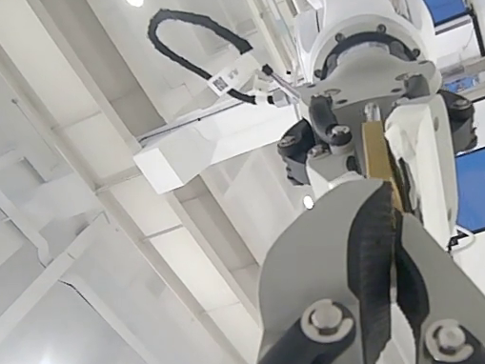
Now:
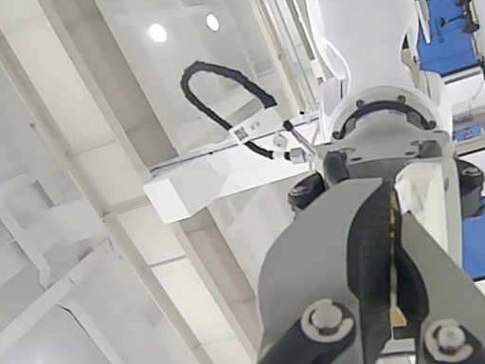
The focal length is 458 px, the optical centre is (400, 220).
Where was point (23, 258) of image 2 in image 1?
[20, 237]
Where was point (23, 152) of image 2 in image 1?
[8, 130]
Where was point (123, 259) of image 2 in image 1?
[120, 231]
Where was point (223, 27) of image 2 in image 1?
out of view
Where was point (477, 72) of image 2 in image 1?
[467, 21]
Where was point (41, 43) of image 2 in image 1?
[14, 15]
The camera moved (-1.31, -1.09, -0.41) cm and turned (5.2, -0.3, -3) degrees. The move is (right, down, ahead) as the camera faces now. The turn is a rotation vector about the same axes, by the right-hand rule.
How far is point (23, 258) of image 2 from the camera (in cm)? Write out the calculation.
In image 1: (20, 237)
Lens distortion: too large to triangulate
Depth by eye ≈ 282.2 cm
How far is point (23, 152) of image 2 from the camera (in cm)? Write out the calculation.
In image 1: (8, 130)
Lens distortion: too large to triangulate
Depth by eye ≈ 304.4 cm
